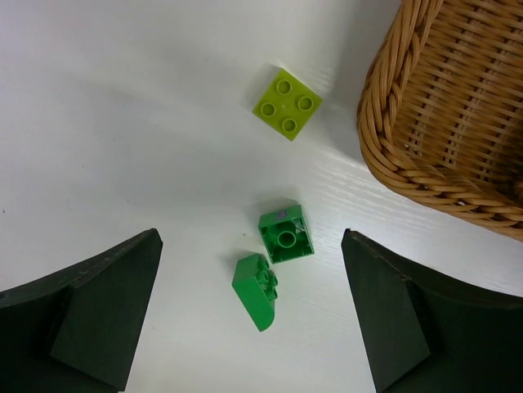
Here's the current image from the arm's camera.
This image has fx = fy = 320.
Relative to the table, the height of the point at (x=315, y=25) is 0 cm.
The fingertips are 9 cm off the table.
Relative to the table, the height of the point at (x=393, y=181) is 6 cm.
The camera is 22 cm above the table.
